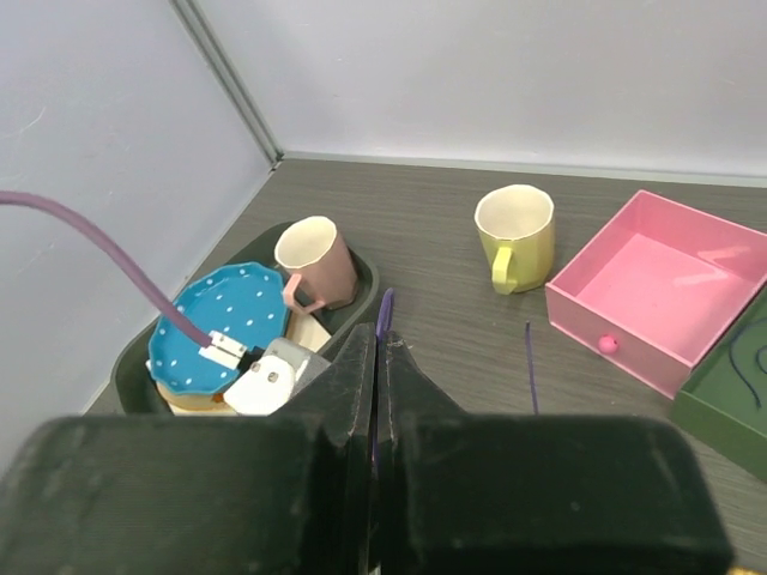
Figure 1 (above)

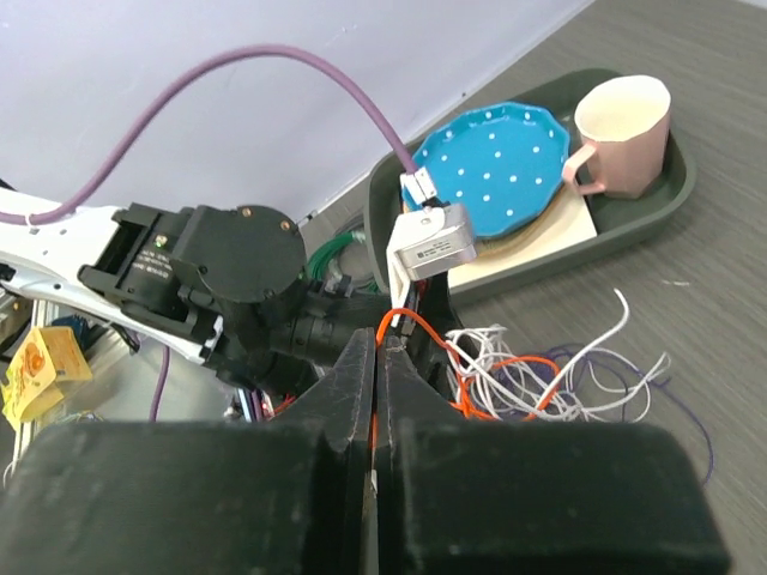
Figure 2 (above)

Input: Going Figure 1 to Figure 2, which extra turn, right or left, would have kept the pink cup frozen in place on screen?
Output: right
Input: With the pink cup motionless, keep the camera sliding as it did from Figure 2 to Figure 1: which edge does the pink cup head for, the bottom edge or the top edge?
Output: the bottom edge
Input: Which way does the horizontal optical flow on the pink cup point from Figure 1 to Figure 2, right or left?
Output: right
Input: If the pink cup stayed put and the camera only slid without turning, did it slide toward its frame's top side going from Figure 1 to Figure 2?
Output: no
